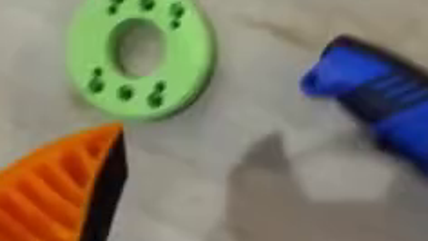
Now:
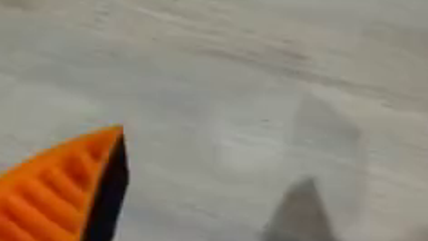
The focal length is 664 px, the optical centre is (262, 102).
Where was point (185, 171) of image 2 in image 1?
out of view
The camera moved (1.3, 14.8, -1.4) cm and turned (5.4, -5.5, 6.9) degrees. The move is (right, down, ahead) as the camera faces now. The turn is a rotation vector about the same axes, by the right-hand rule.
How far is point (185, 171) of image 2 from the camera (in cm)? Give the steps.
In image 1: out of view, so can't triangulate
Estimated depth ≈ 41.6 cm
